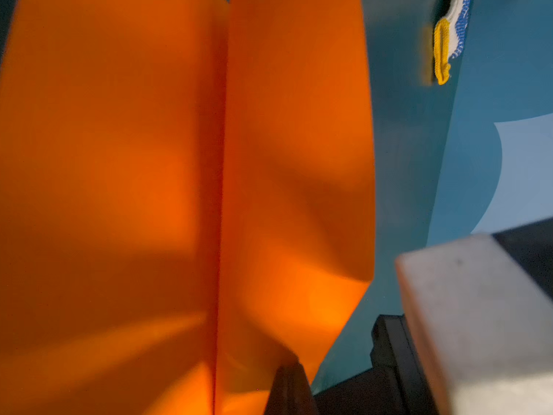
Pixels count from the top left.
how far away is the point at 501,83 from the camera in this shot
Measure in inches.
18.1 in

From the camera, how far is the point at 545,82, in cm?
43.2 cm

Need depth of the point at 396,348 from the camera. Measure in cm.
11.3 cm

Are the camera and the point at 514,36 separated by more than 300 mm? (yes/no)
yes

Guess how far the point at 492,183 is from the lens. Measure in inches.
18.6 in

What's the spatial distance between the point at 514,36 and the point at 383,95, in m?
0.487 m

